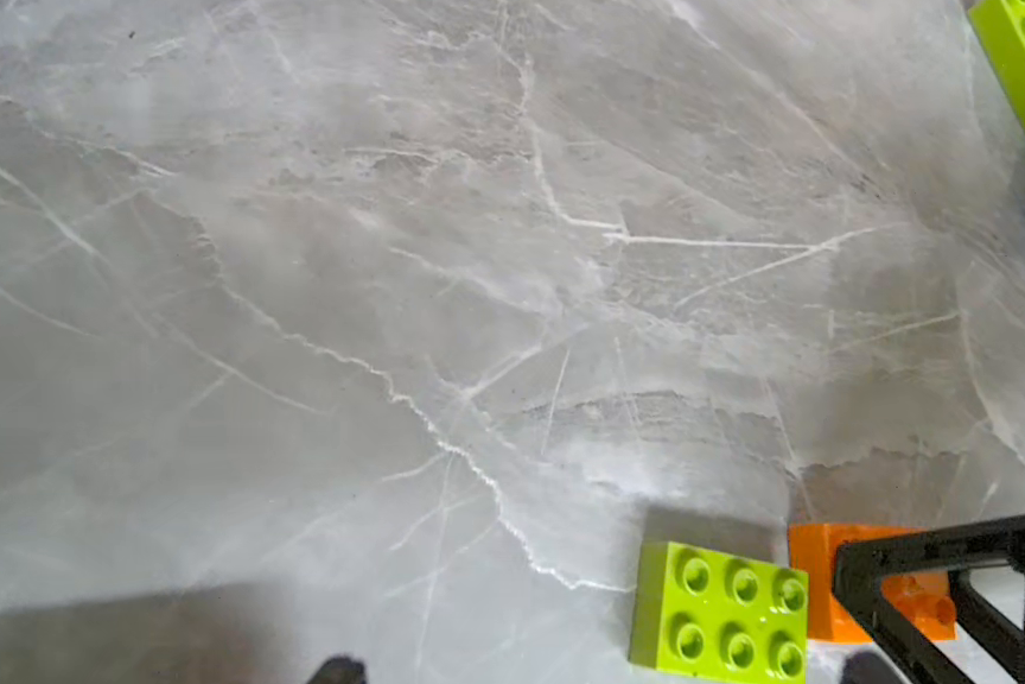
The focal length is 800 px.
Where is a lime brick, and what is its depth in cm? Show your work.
Pixel: (720, 608)
Edges: (636, 602), (806, 630)
Size in pixels = sqrt((806 - 636)^2 + (630 - 602)^2) = 172 px
Actual size: about 5.1 cm
Depth = focal length * actual size / size in pixels = 800 * 5.1 / 172 = 23.7 cm
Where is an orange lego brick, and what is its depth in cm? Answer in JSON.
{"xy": [832, 624], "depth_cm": 23.8}
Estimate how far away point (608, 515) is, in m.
0.245
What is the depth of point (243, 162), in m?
0.237
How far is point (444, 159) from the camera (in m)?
0.262
